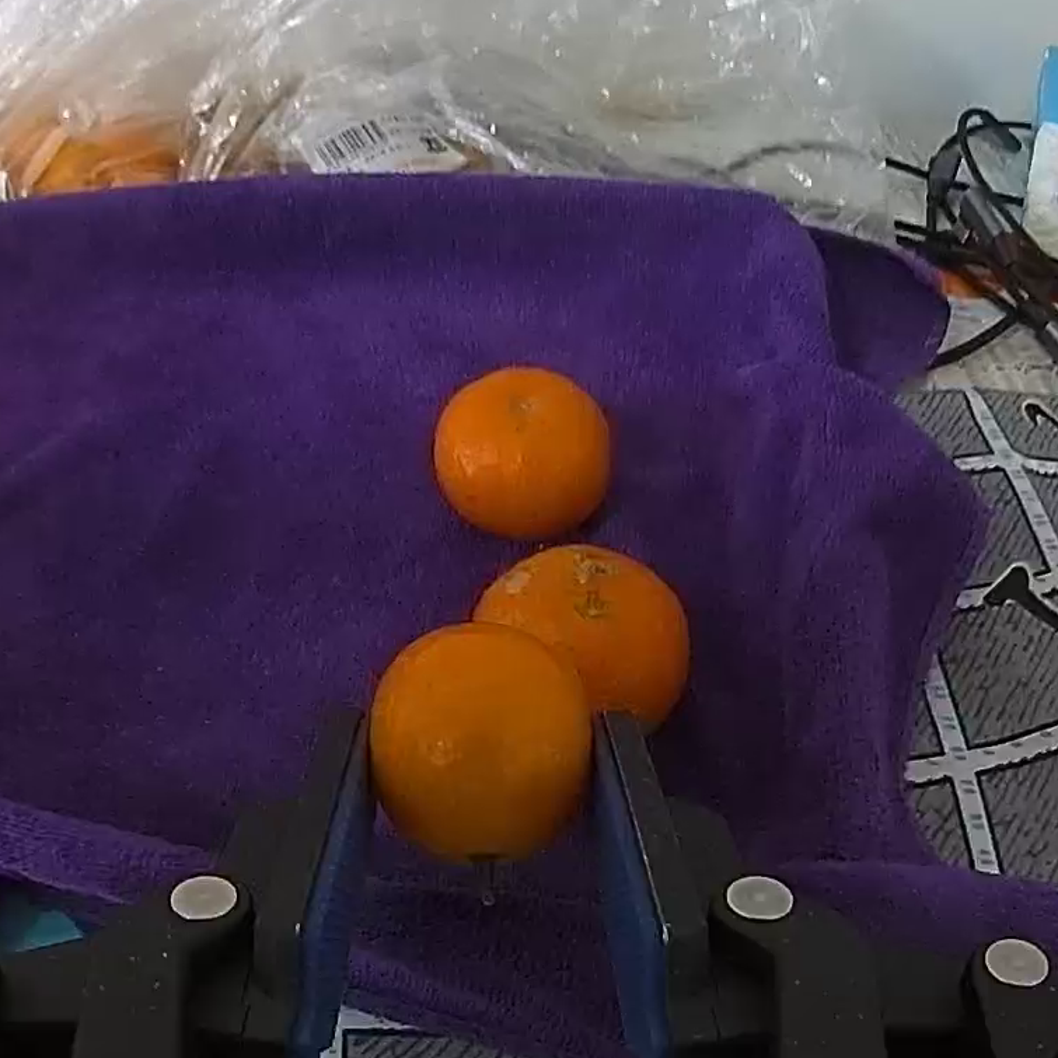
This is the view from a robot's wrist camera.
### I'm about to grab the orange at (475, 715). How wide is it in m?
0.027

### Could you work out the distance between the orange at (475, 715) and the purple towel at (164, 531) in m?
0.130

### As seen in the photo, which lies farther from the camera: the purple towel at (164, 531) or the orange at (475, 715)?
purple towel

